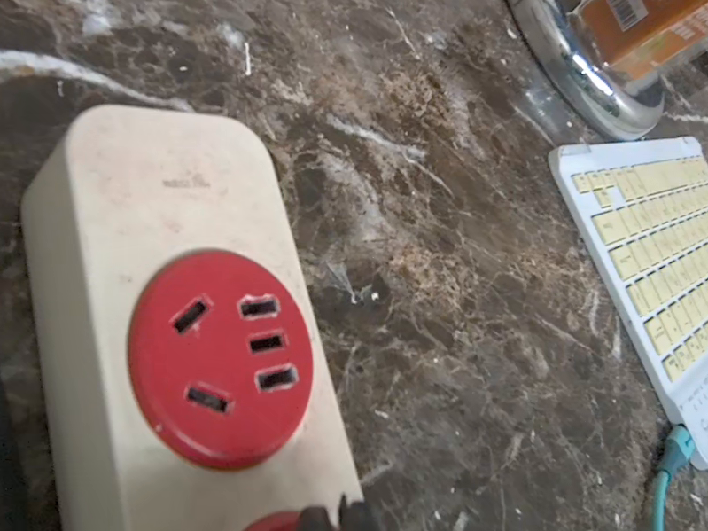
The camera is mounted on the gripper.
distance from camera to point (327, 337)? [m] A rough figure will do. The camera is 0.16 metres from point (327, 337).
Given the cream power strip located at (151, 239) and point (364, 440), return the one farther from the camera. Point (364, 440) is further away.
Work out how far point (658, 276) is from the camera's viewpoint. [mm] 317 millimetres.
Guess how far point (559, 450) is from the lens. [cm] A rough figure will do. It's about 22 centimetres away.
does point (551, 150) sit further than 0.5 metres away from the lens No.
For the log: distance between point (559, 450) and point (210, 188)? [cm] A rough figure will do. Roughly 16 centimetres in a straight line.
